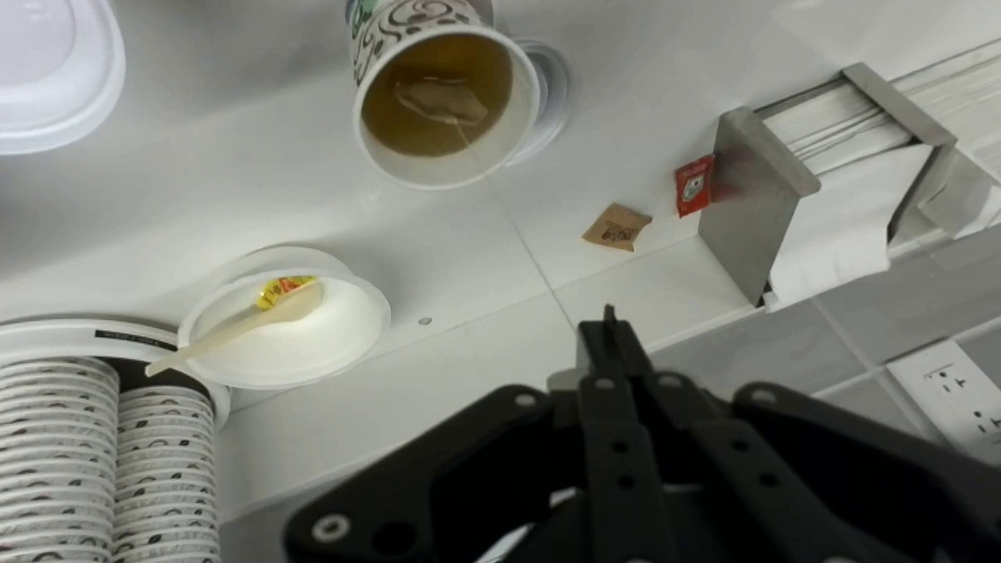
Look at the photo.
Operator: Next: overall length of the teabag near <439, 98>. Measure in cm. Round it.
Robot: 5
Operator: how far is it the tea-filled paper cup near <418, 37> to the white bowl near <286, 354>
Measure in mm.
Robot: 347
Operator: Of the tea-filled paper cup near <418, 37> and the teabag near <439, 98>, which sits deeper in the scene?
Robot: teabag
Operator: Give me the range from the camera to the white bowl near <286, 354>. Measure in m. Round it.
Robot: 0.50
